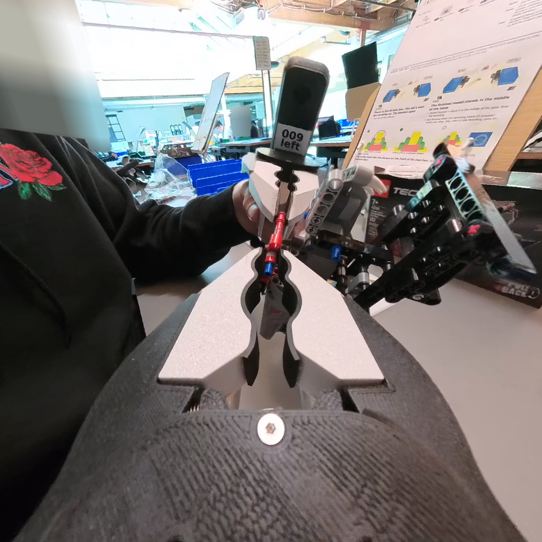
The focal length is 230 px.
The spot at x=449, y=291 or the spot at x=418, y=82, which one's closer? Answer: The spot at x=449, y=291
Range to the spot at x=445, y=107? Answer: 43.5 cm
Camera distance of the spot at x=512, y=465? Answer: 16.7 cm
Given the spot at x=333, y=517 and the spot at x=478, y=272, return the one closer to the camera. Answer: The spot at x=333, y=517
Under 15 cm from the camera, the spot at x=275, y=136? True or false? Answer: False
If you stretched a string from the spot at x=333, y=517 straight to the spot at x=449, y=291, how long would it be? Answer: 39.0 cm
